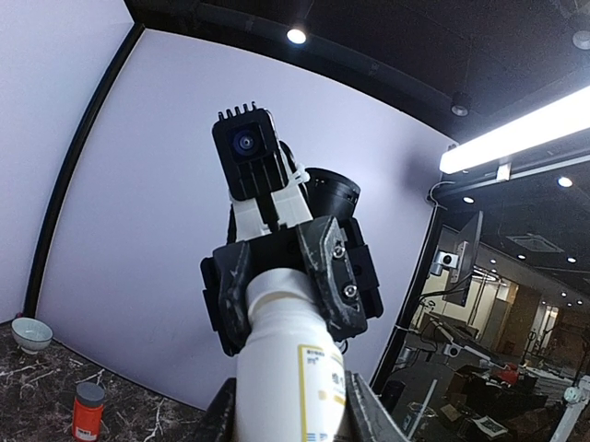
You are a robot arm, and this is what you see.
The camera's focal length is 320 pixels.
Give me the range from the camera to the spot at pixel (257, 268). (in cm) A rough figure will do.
17 cm
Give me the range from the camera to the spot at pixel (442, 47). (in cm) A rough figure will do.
244 cm
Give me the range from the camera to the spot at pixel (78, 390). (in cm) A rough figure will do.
40 cm
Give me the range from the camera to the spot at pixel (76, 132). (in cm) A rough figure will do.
73 cm
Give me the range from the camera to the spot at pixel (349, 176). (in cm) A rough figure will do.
80 cm
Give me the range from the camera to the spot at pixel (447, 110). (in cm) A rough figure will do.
242 cm
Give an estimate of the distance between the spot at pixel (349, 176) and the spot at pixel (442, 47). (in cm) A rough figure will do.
261 cm
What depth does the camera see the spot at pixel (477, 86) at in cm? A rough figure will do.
246 cm
